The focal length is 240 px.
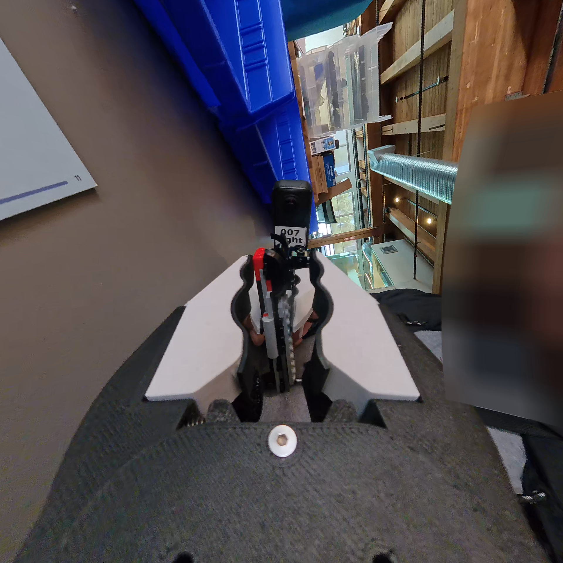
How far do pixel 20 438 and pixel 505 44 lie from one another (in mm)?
4481

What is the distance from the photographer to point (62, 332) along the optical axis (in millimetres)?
97

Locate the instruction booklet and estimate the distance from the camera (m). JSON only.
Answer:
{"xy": [33, 146], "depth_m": 0.096}

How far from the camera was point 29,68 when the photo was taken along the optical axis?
0.329 ft

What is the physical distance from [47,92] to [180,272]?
0.112m

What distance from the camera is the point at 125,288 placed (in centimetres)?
13.0

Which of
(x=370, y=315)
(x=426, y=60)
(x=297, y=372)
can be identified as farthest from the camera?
(x=426, y=60)

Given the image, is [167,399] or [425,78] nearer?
[167,399]

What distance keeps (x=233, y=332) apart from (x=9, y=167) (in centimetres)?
10.3

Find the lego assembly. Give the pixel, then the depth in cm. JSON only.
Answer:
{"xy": [279, 320], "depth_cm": 16.1}

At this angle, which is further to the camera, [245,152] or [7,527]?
[245,152]

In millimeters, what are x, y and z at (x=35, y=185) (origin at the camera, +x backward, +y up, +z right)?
(-94, 38, -98)

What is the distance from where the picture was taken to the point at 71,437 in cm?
9.4

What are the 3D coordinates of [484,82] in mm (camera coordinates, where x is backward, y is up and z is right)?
(-2776, 2338, 2390)

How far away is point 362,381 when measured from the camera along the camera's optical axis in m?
0.066

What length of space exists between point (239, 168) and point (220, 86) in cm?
15.0

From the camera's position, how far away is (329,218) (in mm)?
2383

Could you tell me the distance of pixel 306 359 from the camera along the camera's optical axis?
0.330m

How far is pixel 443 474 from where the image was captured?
0.149 ft
